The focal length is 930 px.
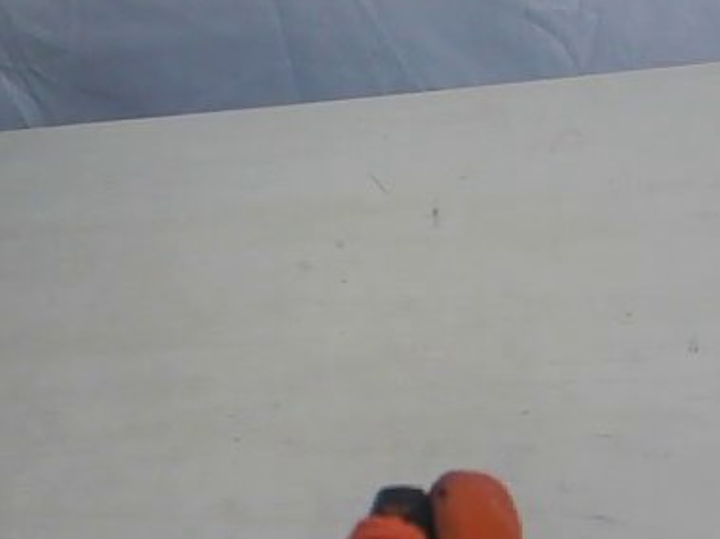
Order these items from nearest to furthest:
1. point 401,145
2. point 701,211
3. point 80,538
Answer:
point 80,538 → point 701,211 → point 401,145

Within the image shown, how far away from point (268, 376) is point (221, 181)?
0.537 ft

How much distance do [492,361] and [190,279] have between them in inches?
6.12

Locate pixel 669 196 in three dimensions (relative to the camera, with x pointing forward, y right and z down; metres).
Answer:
(0.412, 0.138, -0.033)

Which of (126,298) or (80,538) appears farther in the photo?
(126,298)

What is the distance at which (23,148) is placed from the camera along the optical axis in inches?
22.60

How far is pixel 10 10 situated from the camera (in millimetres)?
639

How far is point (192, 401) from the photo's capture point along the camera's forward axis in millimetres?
365

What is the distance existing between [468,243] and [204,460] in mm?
151

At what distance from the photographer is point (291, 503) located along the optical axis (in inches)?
12.27

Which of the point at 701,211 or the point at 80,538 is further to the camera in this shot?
the point at 701,211

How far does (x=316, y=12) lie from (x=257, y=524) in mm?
376

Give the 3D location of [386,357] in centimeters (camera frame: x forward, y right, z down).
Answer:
(36.2, 1.0, 3.4)

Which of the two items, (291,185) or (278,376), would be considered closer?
(278,376)

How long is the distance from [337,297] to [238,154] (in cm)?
15.3

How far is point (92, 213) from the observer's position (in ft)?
1.63

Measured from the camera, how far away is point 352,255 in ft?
1.39

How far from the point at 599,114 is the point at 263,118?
0.19 metres

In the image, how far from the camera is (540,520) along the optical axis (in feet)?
0.92

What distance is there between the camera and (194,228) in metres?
0.47

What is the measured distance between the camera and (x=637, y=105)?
486 mm

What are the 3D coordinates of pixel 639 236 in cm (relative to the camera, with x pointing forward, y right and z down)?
(39.1, 11.8, -1.4)

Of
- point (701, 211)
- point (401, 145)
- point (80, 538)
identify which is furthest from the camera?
point (401, 145)
